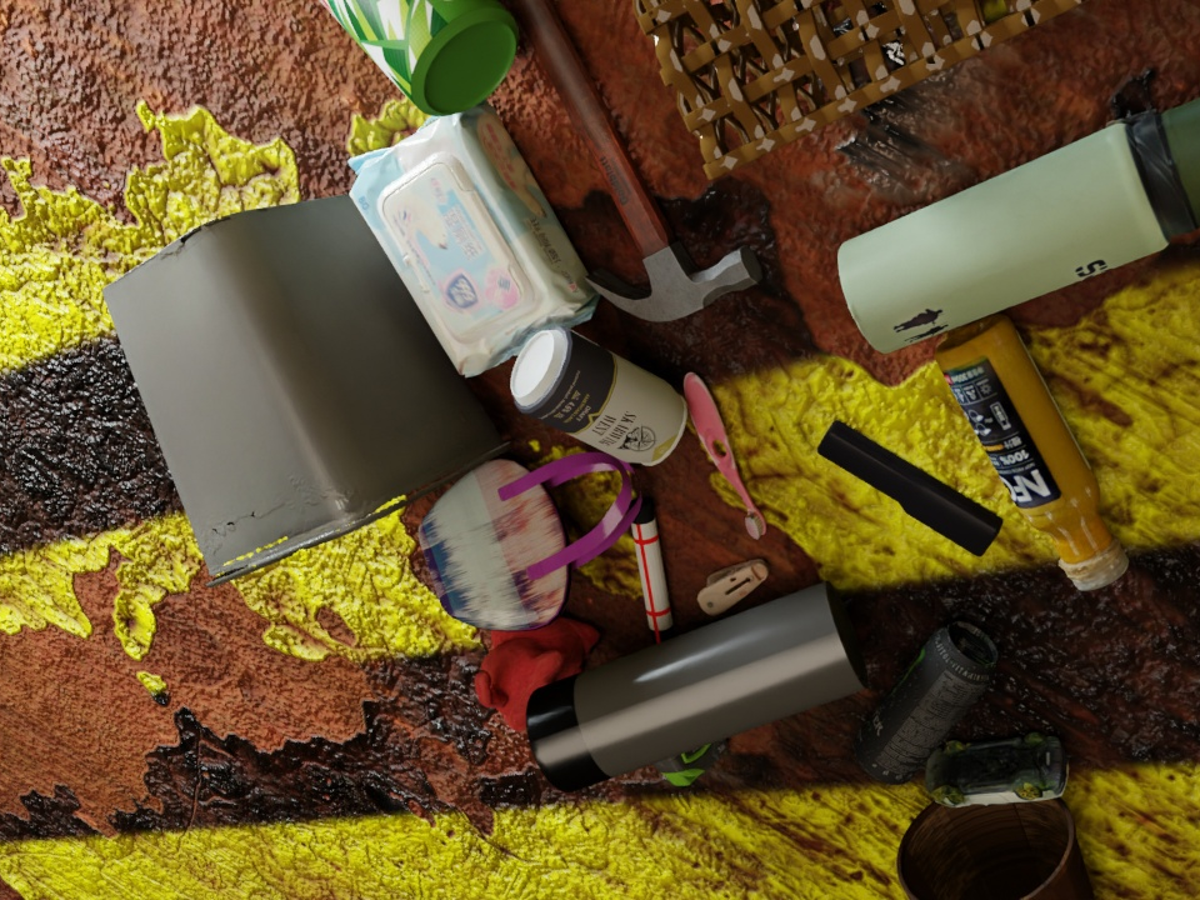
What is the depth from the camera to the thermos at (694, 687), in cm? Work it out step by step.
Opposite edges: (530, 748), (845, 635)
Actual span across the view: about 24.7 cm
Apparent span = sqrt((845 - 530)^2 + (748 - 635)^2) = 335 px
Focal length: about 1150 px
Depth = focal length * actual span / apparent span = 1150 * 24.7 / 335 = 84.8 cm
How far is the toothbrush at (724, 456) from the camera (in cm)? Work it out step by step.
Opposite edges: (687, 373), (757, 539)
Actual span across the view: about 13.2 cm
Apparent span = sqrt((757 - 687)^2 + (539 - 373)^2) = 180 px
Depth = focal length * actual span / apparent span = 1150 * 13.2 / 180 = 84.3 cm
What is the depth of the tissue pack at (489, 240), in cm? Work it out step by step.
Opposite edges: (396, 143), (517, 352)
Actual span across the view: about 16.9 cm
Apparent span = sqrt((517 - 396)^2 + (352 - 143)^2) = 241 px
Depth = focal length * actual span / apparent span = 1150 * 16.9 / 241 = 80.6 cm
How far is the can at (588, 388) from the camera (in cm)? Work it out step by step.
Opposite edges: (516, 357), (681, 438)
Actual span across the view: about 12.9 cm
Apparent span = sqrt((681 - 516)^2 + (438 - 357)^2) = 184 px
Depth = focal length * actual span / apparent span = 1150 * 12.9 / 184 = 80.6 cm
